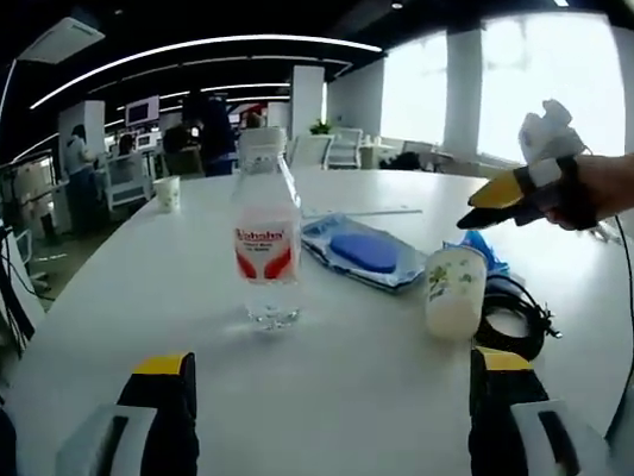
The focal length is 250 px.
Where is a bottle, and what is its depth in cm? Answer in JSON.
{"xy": [265, 199], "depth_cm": 17.1}
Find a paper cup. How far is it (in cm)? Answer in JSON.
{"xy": [456, 270], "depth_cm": 21.5}
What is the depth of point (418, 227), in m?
0.48
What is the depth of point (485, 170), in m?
2.02
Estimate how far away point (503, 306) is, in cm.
25.0
